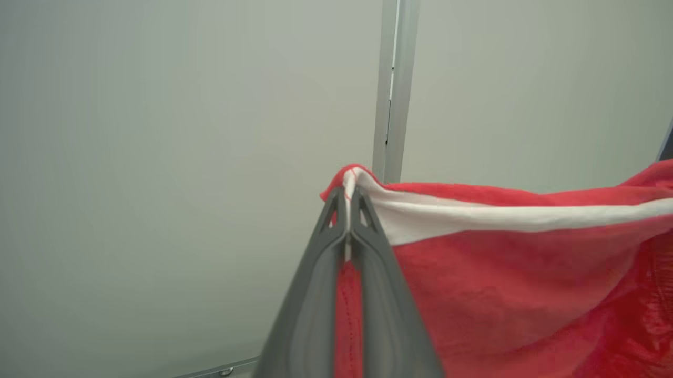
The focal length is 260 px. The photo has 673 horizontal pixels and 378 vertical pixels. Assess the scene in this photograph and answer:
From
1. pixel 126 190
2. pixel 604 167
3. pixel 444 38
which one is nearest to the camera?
pixel 126 190

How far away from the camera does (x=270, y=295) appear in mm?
613

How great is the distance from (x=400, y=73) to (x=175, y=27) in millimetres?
402

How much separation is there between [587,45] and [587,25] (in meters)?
0.047

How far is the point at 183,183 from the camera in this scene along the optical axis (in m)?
0.470

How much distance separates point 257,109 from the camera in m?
0.465

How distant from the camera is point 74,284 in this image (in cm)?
47.0

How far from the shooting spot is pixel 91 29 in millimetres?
352

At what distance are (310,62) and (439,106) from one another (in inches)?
11.82

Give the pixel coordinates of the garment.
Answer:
[499, 293]

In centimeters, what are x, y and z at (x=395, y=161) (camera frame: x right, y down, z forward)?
(13.4, -4.1, 59.6)

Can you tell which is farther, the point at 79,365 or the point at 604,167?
the point at 604,167

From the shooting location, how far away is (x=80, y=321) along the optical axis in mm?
498

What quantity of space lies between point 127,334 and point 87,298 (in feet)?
0.401

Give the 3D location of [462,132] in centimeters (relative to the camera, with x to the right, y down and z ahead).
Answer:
(29.6, -11.3, 61.0)

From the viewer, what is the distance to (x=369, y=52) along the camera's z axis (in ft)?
1.596

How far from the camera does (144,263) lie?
498mm

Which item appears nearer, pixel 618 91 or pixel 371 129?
pixel 371 129

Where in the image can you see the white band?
(499, 218)
